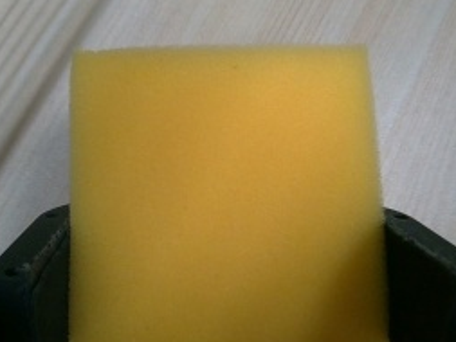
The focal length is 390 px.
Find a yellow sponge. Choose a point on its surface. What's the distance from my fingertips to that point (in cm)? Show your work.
Where the fingertips would meet: at (219, 227), depth ≈ 11.4 cm
Yellow sponge: at (229, 315), depth ≈ 7.8 cm
Forward = object depth − fingertip depth = 7.8 − 11.4 = -3.6 cm
Right of the fingertips ≈ -0.1 cm
Down from the fingertips ≈ 1.5 cm
Total distance = √(forward² + right² + down²) = √((-3.6)² + (-0.1)² + 1.5²) = 3.9 cm
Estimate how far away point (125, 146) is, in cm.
8.0
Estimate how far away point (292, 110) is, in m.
0.080
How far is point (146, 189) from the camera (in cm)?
7.9
